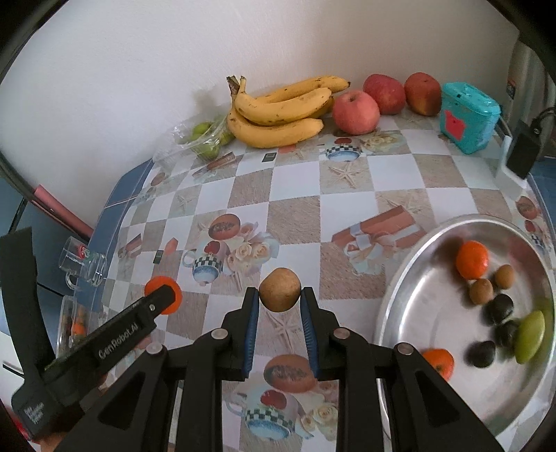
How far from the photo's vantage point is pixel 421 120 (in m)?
0.256

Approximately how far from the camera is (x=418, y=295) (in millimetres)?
162

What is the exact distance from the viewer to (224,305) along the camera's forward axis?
0.771 ft

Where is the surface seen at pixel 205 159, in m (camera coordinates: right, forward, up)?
(-0.141, 0.384, 0.158)

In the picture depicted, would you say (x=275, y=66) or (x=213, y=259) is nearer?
(x=213, y=259)

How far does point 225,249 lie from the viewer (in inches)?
10.68

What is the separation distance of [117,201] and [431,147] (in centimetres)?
76.6

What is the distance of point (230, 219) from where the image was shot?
29.0 centimetres

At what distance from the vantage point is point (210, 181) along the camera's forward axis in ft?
1.142

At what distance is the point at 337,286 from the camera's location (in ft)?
0.657

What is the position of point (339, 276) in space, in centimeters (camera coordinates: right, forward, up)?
(6.2, 20.4, -3.8)

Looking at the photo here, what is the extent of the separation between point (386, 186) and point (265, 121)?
0.205 meters

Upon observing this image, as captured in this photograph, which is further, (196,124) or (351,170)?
(196,124)

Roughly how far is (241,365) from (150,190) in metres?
0.501

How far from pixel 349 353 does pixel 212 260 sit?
0.236 meters

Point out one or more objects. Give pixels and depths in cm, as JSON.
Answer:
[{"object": "checked tablecloth", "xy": [295, 218], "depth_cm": 25.1}, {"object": "metal tray", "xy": [399, 296], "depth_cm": 15.2}, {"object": "small round brown fruit", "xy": [279, 289], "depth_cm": 11.7}]

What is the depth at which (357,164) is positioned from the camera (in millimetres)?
255

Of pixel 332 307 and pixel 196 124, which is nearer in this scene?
pixel 332 307
